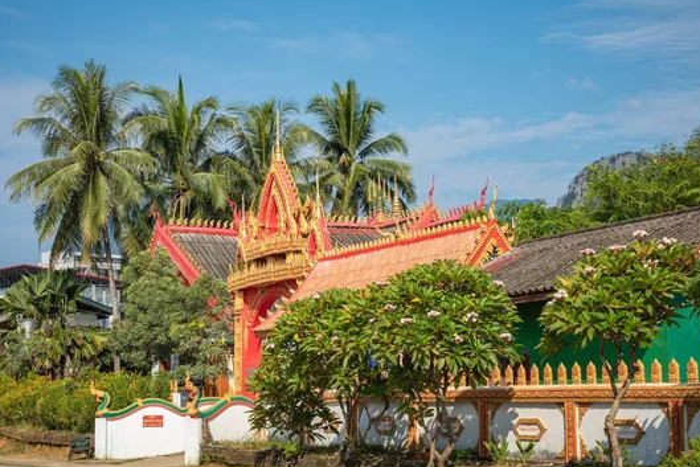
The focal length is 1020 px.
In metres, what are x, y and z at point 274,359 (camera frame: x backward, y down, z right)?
(-18.10, 2.24, -1.34)

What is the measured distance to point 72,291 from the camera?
3330 centimetres

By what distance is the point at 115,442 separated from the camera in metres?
23.3

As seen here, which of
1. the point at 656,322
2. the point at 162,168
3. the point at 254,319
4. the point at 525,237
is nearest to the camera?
the point at 656,322

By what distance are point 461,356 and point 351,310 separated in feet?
7.82

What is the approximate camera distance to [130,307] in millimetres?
31849

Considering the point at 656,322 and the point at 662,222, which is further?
the point at 662,222

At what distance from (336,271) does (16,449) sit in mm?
10318

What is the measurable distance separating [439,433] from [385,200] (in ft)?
88.4

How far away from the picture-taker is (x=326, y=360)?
56.7 feet

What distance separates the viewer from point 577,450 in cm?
1469

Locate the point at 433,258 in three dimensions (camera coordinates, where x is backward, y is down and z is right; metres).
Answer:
(-21.05, 0.52, 1.73)

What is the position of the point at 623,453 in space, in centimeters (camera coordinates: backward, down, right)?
(-1338, 289, 360)

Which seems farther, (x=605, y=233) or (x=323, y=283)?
(x=323, y=283)

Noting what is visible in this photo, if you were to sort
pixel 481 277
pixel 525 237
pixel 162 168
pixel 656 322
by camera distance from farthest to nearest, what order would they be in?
pixel 162 168
pixel 525 237
pixel 481 277
pixel 656 322

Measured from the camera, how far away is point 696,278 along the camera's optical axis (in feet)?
38.4

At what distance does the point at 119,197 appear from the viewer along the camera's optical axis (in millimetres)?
39378

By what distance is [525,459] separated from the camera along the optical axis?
48.2ft

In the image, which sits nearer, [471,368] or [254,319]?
[471,368]

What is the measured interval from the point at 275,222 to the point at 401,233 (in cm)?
696

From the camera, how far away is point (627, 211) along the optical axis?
35.1 metres

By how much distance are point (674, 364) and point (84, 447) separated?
15.1 metres

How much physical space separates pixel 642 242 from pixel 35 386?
20.3 meters
